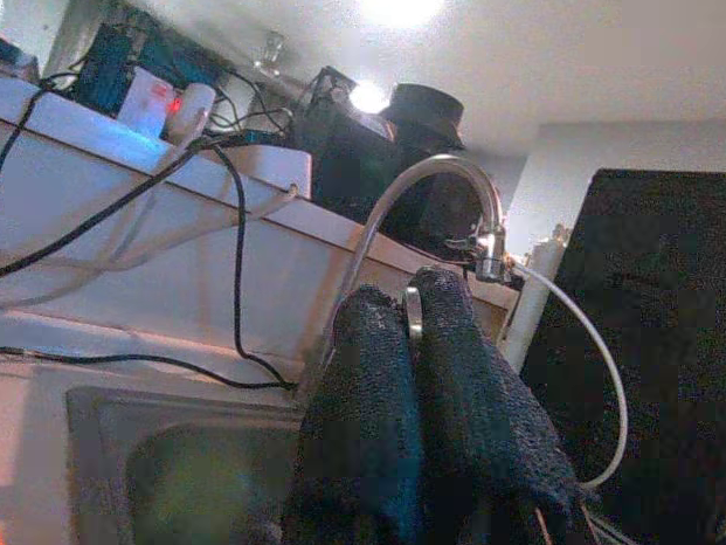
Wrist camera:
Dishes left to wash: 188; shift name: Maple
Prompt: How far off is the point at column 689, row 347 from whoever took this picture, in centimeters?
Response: 55.0 cm.

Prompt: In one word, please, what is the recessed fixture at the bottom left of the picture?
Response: Sink

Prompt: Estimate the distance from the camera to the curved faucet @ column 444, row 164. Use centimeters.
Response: 50.1 cm.

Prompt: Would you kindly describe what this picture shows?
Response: Two dark, textured gripper fingers hold a thin shiny object in front of a curved metal faucet and a sink, with cables and various devices on a ledge behind.

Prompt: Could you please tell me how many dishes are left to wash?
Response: There are 188 dishes left to wash.

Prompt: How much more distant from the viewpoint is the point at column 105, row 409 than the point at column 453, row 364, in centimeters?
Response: 33.9 cm.

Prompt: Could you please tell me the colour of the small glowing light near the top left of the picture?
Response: Red

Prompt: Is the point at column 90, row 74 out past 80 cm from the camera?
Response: No.

